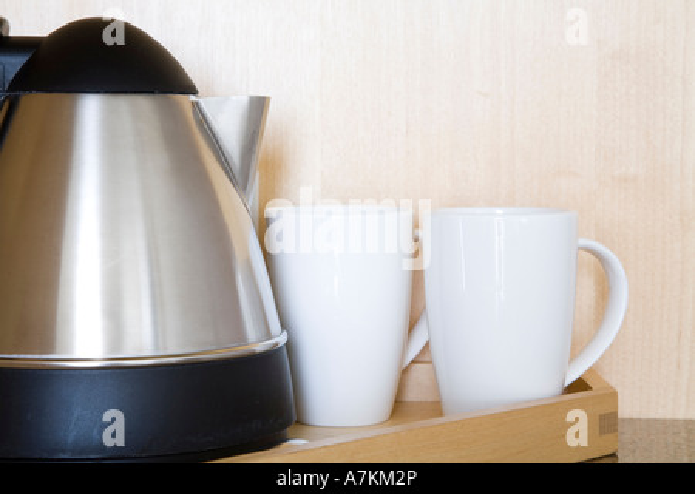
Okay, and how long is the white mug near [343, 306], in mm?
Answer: 123mm
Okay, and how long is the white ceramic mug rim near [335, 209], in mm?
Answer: 85mm
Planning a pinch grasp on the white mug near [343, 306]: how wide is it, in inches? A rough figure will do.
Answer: 3in
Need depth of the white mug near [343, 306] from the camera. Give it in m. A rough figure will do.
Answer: 0.76m
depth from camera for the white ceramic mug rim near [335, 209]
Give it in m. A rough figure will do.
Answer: 0.79m
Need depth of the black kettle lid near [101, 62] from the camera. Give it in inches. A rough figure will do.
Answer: 28in
